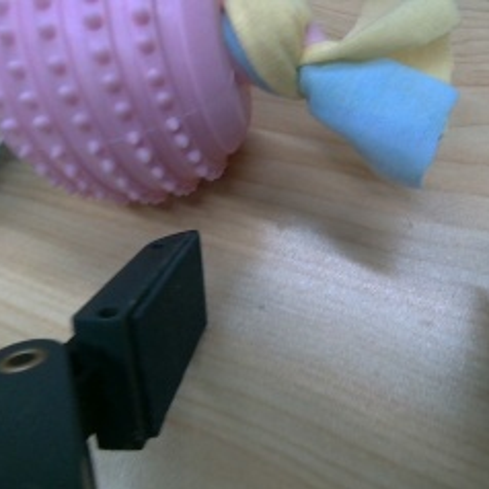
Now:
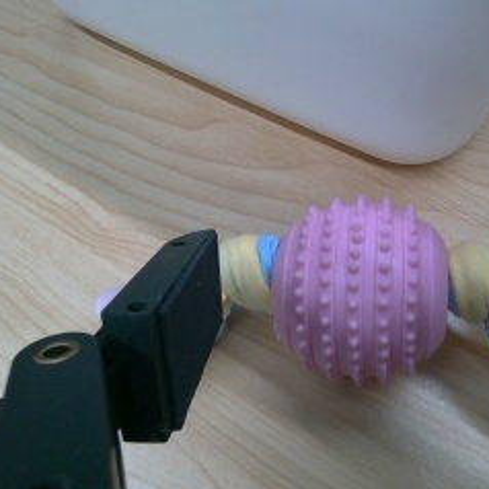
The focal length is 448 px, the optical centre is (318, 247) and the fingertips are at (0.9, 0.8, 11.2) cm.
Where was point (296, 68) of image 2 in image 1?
out of view
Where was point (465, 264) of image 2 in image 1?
[250, 5]
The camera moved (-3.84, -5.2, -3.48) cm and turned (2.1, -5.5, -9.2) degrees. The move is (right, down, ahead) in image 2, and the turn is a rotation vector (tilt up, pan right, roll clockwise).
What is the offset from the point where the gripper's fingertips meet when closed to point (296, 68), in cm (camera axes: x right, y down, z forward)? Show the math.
Match in image 1: out of view, so can't triangulate
Depth ≈ 17.0 cm
Right of the camera = (x - centre x) × depth / focal length = (296 - 318) × 17.0 / 448 = -0.8 cm
Down from the camera = (y - centre y) × depth / focal length = (68 - 247) × 17.0 / 448 = -6.8 cm
Offset = (right, down, depth) - fingertips = (-0.8, -6.8, 17.0) - (0.9, 0.8, 11.2) = (-1.7, -7.6, 5.8) cm
If I closed now, would that point be between the fingertips? no
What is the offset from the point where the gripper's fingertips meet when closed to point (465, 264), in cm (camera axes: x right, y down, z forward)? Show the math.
Match in image 1: (250, 5)
Lens distortion: small
Without the rotation = (250, 5) rotated by (-2.1, 5.5, 9.2) degrees = (331, 23)
Shift in y = 23 - 264 = -241 px
Pixels from centre = 23 - 247 = -224 px
Depth = (focal length × move down - pixels from centre × move ahead) / shift = (448 × (-5.2) - (-224) × (-3.48)) / (-241) = (-2329.6 - 779.52) / (-241) = -3109.12 / (-241) = 12.9 cm
Right of the camera = (x - centre x) × depth / focal length = (465 - 318) × 12.9 / 448 = 4.2 cm
Down from the camera = (y - centre y) × depth / focal length = (264 - 247) × 12.9 / 448 = 0.5 cm
Offset = (right, down, depth) - fingertips = (4.2, 0.5, 12.9) - (0.9, 0.8, 11.2) = (3.3, -0.3, 1.7) cm
If I closed now, would that point be between the fingertips? no
